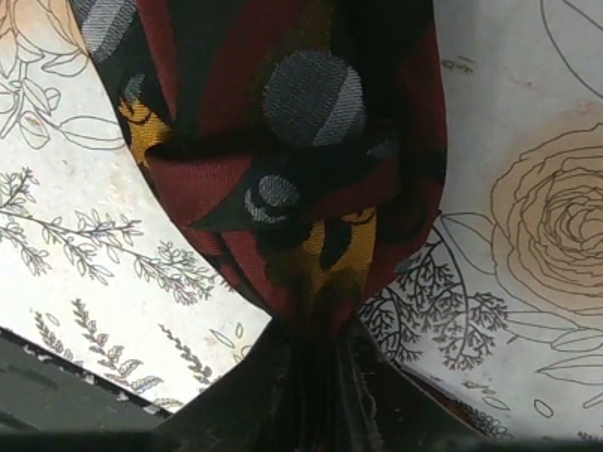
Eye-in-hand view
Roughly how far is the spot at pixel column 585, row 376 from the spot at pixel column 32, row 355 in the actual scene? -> ~0.153 metres
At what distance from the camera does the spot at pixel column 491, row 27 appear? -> ~0.100 metres
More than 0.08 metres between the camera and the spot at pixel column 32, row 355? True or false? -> True
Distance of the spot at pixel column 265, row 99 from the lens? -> ~0.100 metres
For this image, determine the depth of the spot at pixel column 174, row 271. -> ~0.154 metres
